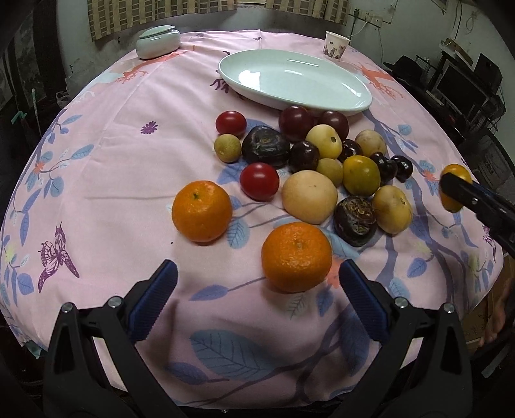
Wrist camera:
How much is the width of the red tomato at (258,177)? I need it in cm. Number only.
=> 3.1
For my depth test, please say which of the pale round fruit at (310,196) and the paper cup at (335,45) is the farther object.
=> paper cup
